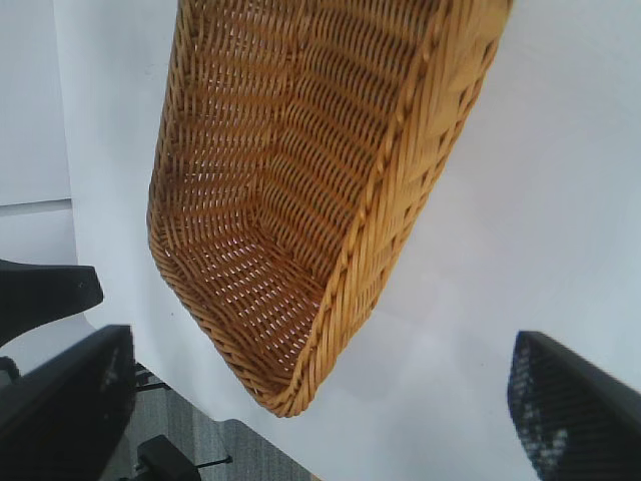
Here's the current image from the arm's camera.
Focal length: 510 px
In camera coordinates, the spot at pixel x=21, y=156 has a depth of 73.2cm.
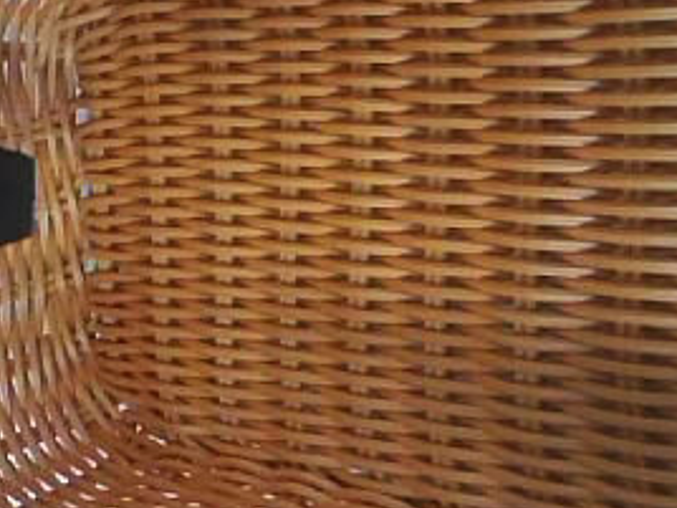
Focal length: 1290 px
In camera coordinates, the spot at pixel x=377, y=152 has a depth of 29.9cm.
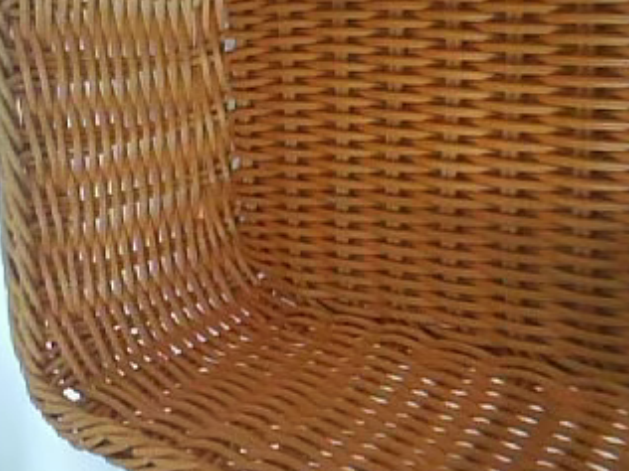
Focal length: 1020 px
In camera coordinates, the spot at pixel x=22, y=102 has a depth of 32.8cm.
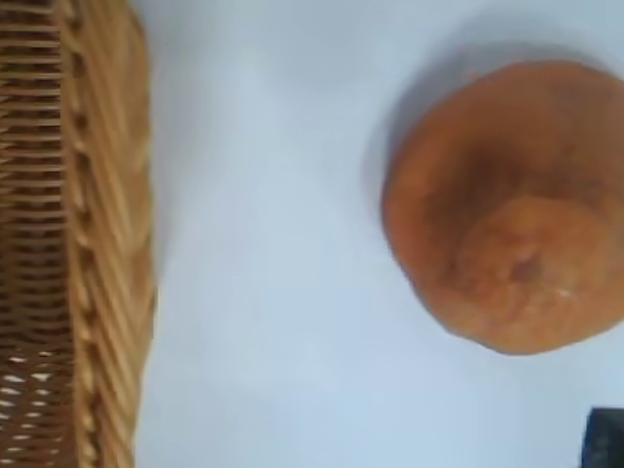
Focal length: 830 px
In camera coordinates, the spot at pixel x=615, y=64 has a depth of 25.6cm.
